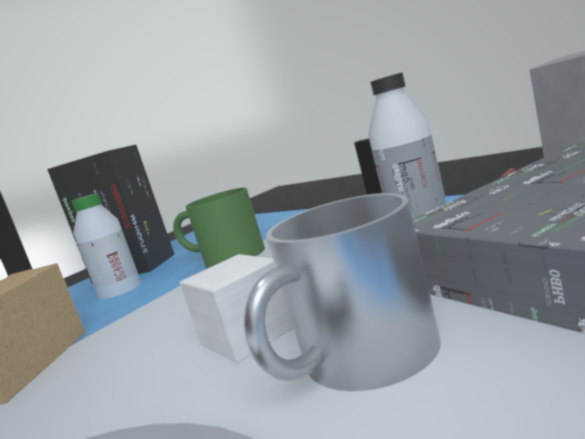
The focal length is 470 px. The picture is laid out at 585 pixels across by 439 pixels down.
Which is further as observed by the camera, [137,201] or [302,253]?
[137,201]

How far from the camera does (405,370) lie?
0.24 metres

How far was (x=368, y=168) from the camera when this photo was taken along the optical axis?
2.10 meters

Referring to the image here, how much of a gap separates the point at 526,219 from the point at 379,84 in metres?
0.20

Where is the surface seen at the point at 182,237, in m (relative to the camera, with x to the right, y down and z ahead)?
(-0.136, 0.022, 0.584)

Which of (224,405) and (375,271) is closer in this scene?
(375,271)

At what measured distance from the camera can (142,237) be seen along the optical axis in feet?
2.01

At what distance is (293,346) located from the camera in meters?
0.30

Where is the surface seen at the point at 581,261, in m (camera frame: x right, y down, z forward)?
(0.134, 0.019, 0.220)

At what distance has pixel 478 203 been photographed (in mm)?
336

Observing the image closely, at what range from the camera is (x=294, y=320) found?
253mm

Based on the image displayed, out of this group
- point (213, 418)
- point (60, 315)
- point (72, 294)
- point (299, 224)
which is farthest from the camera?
point (72, 294)

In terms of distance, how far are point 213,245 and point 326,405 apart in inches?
12.53

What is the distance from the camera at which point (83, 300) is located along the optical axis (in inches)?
22.43

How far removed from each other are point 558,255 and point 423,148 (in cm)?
21.0

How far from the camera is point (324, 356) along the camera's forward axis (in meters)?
0.24

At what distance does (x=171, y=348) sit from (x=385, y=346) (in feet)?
0.61
